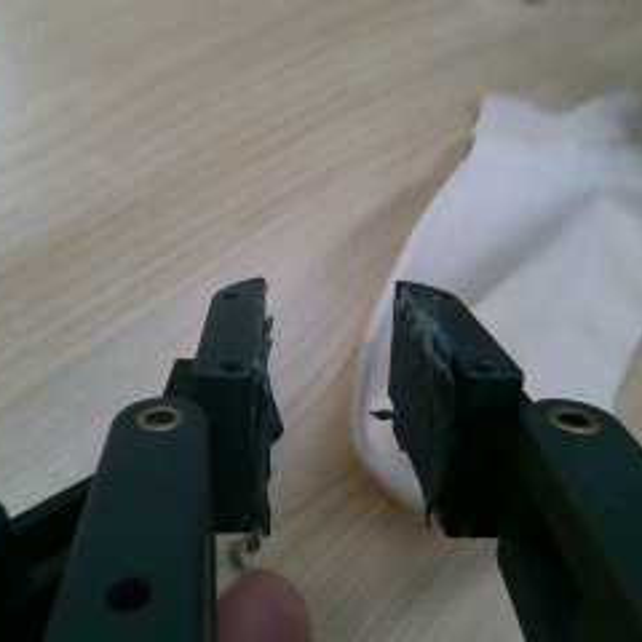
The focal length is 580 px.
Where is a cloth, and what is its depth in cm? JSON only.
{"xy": [573, 223], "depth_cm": 18.9}
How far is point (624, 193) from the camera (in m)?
0.201
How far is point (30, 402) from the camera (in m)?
0.123
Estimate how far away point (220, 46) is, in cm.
20.3
